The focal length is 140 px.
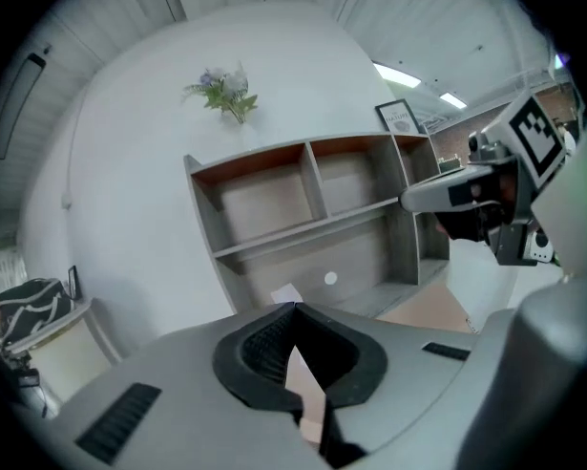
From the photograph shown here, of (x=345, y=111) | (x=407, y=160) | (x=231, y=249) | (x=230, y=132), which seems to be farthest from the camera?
(x=407, y=160)

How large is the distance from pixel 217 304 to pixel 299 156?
24.04 inches

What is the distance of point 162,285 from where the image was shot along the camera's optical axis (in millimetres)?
449

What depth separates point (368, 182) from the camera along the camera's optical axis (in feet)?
1.73

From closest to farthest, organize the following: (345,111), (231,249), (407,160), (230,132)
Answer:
(231,249) < (230,132) < (345,111) < (407,160)

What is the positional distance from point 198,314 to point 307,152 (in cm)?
70.4

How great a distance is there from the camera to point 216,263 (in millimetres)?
348

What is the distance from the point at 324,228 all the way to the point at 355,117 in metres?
0.52

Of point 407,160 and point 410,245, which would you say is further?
point 407,160

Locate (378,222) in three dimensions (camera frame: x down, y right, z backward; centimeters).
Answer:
(-5.3, 35.0, -54.6)

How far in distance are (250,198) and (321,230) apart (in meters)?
0.27

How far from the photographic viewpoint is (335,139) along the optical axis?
1.240 feet

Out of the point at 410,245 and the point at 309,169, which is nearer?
the point at 309,169

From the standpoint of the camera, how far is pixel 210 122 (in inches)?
16.34

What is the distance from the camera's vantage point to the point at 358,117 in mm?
501

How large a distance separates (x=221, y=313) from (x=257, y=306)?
150mm

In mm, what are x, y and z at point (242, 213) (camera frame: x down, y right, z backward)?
(-73, -171, -470)

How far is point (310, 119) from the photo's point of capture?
0.47 metres

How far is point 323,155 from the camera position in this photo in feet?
1.57

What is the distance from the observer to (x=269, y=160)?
0.40 meters

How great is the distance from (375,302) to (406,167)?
627 millimetres

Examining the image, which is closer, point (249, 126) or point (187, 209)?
point (249, 126)

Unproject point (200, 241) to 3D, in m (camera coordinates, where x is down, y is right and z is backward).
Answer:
(0.022, -0.327, -0.460)
